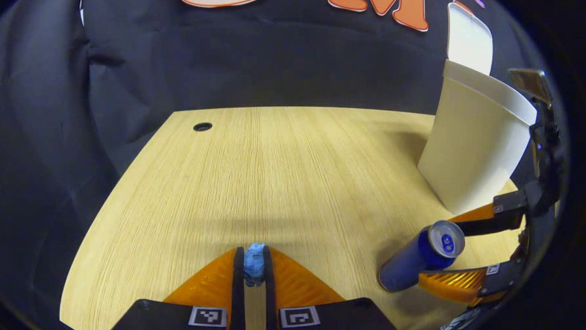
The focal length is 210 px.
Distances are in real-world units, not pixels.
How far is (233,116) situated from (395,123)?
517 mm

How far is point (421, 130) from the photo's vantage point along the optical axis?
0.608m

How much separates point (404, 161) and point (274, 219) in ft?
1.176

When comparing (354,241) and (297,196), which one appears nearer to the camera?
(354,241)

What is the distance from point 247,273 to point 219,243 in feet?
0.631

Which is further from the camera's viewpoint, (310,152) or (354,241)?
(310,152)

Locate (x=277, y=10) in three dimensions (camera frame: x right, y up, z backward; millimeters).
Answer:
(-12, 439, -386)

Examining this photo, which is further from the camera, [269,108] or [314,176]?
[269,108]

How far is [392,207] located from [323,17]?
53.3cm

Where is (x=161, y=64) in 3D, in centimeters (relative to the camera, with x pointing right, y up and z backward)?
(-34.6, 31.9, -42.5)

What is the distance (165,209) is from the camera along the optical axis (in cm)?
30.2

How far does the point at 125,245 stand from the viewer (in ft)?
0.745

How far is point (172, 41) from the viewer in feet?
1.275

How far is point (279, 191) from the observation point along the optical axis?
371 millimetres

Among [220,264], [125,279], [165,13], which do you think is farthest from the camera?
[165,13]

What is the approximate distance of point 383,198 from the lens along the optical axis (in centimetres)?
37.0

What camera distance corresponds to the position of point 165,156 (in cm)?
41.4

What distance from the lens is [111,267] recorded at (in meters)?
0.188

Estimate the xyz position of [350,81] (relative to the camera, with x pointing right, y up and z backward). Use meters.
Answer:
(0.190, 0.290, -0.585)

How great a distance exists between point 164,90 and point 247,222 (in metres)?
0.496

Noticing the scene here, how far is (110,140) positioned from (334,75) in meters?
0.695

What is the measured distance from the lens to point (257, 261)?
115mm

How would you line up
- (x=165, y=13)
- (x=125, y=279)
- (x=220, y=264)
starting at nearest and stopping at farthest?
(x=220, y=264), (x=125, y=279), (x=165, y=13)
